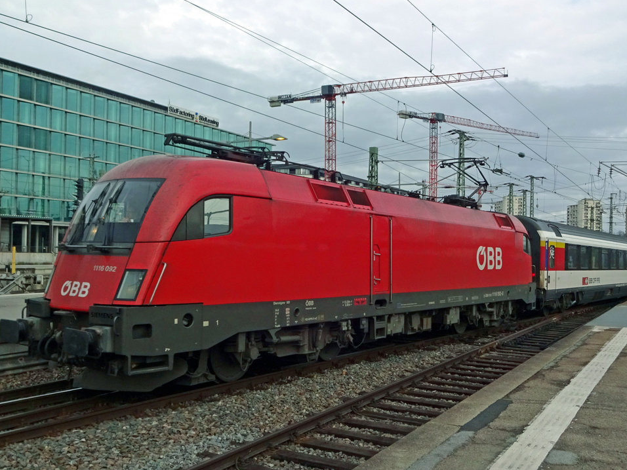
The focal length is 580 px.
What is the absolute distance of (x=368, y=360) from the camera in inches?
456

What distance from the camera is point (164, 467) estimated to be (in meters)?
5.73

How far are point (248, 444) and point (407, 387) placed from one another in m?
3.99

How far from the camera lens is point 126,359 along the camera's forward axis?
724cm

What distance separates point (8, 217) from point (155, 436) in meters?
49.3

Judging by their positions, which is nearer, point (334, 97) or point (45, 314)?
point (45, 314)

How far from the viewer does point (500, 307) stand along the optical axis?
1702 cm

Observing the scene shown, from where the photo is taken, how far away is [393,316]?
40.0 ft

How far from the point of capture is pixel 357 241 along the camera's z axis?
10704 mm

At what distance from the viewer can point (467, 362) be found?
11.7m

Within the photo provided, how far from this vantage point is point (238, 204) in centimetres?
835

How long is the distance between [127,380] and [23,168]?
49.1 m

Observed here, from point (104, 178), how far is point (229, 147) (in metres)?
1.98

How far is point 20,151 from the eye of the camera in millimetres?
50329

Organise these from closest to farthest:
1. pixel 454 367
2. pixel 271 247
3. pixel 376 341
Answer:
pixel 271 247 < pixel 454 367 < pixel 376 341

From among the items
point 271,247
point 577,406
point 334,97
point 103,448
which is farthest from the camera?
point 334,97

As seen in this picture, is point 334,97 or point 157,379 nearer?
point 157,379

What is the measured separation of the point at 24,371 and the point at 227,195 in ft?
17.0

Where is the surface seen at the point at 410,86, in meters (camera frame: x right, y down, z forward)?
(8.89, -13.50, 52.54)

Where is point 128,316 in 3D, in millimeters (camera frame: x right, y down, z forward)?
(-2240, 989, 7024)

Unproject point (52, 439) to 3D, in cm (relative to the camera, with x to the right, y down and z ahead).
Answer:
(-290, 228, 642)

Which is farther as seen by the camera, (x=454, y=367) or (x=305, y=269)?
(x=454, y=367)

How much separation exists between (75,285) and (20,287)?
17.2m
